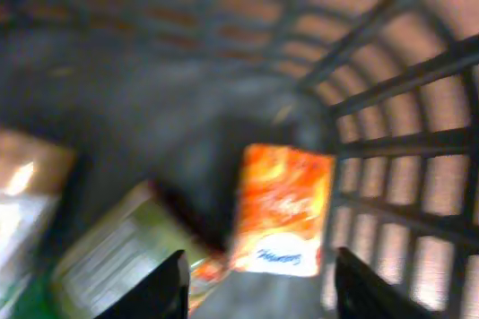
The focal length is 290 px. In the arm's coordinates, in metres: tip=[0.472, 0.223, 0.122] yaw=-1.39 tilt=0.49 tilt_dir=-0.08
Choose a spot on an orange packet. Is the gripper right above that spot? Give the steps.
Orange packet: at (281, 211)
Spot straight below the gripper: (244, 221)
Error right in the image: about 0.021 m
Error up in the image: about 0.006 m
Image right, in the arm's axes = (cos(yaw), sin(yaw)) = (cos(-1.39), sin(-1.39)) = (0.180, -0.984)
Image up, in the arm's axes = (-sin(yaw), cos(yaw)) = (0.984, 0.180)
Move = error right * image right + error up * image up = 0.021 * (0.180, -0.984) + 0.006 * (0.984, 0.180) = (0.010, -0.020) m
Target = tip + move = (0.472, 0.223) + (0.010, -0.020) = (0.482, 0.203) m
Distance to move = sqrt(0.010^2 + (-0.020)^2) = 0.022 m
Lined up (within 0.02 m)? 0.022 >= 0.02, so no
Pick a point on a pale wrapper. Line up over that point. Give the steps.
Pale wrapper: at (13, 215)
Spot straight below the gripper: (244, 221)
Error right in the image: about -0.112 m
Error up in the image: about 0.007 m
Image right, in the arm's axes = (cos(yaw), sin(yaw)) = (cos(-1.39), sin(-1.39)) = (0.180, -0.984)
Image up, in the arm's axes = (-sin(yaw), cos(yaw)) = (0.984, 0.180)
Move = error right * image right + error up * image up = -0.112 * (0.180, -0.984) + 0.007 * (0.984, 0.180) = (-0.013, 0.111) m
Target = tip + move = (0.472, 0.223) + (-0.013, 0.111) = (0.459, 0.334) m
Distance to move = sqrt((-0.013)^2 + 0.111^2) = 0.112 m
Already lined up (within 0.02 m)? 0.112 >= 0.02, so no
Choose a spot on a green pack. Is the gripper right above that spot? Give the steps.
Green pack: at (110, 260)
Spot straight below the gripper: (244, 221)
Error right in the image: about -0.058 m
Error up in the image: about -0.008 m
Image right, in the arm's axes = (cos(yaw), sin(yaw)) = (cos(-1.39), sin(-1.39)) = (0.180, -0.984)
Image up, in the arm's axes = (-sin(yaw), cos(yaw)) = (0.984, 0.180)
Move = error right * image right + error up * image up = -0.058 * (0.180, -0.984) + (-0.008) * (0.984, 0.180) = (-0.018, 0.056) m
Target = tip + move = (0.472, 0.223) + (-0.018, 0.056) = (0.454, 0.279) m
Distance to move = sqrt((-0.018)^2 + 0.056^2) = 0.059 m
Lined up (within 0.02 m)? 0.059 >= 0.02, so no
